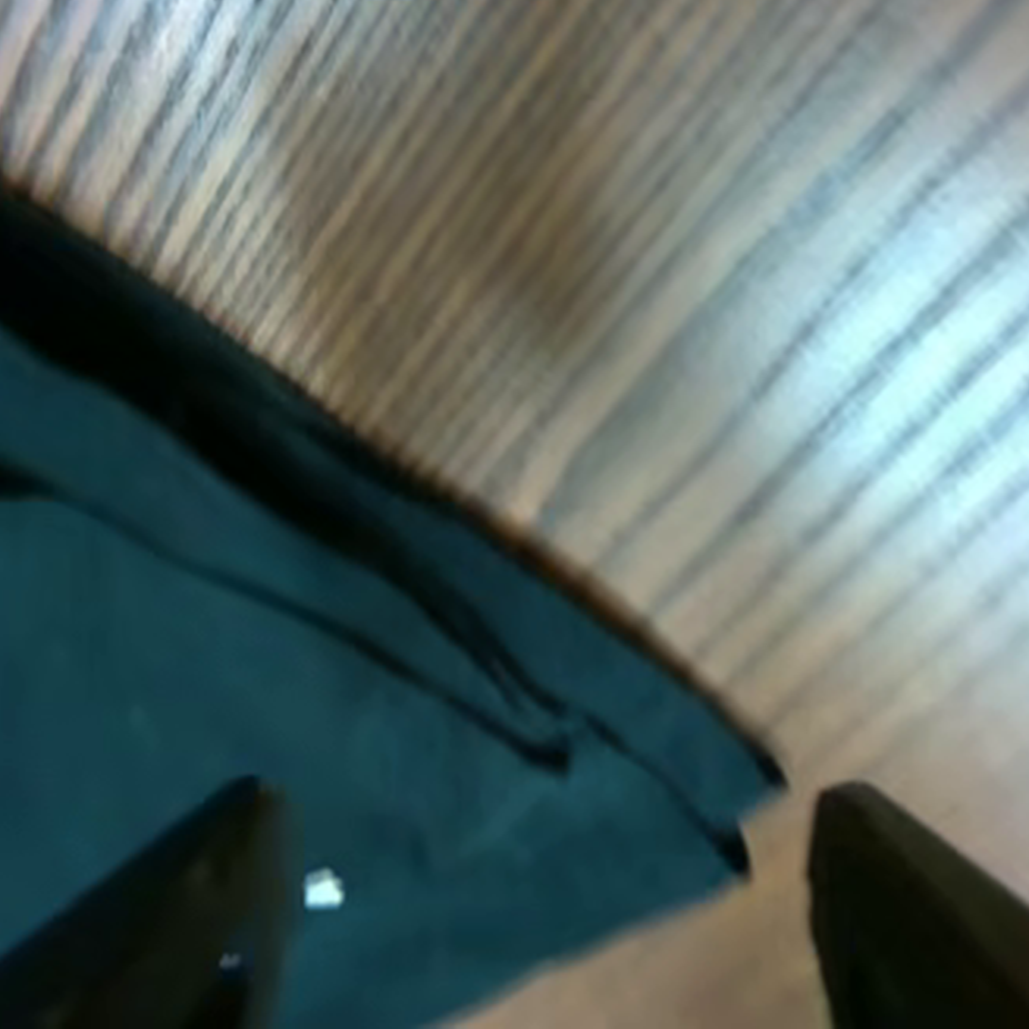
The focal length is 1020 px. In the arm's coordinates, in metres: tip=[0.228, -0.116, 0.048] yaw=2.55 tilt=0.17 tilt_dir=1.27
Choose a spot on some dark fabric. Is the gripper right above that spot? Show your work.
Dark fabric: at (29, 588)
Spot straight below the gripper: (528, 487)
Offset right in the image ~ -0.070 m
Offset up in the image ~ -0.014 m
Image right, in the arm's axes = (cos(yaw), sin(yaw)) = (cos(2.55), sin(2.55)) = (-0.830, 0.558)
Image up, in the arm's axes = (-sin(yaw), cos(yaw)) = (-0.558, -0.830)
Move = offset right * image right + offset up * image up = -0.070 * (-0.830, 0.558) + (-0.014) * (-0.558, -0.830) = (0.066, -0.027) m
New position = tip + move = (0.228, -0.116) + (0.066, -0.027) = (0.294, -0.143) m
Length of the move = sqrt(0.066**2 + (-0.027)**2) = 0.071 m
Lined up (within 0.02 m)? 0.071 >= 0.02, so no
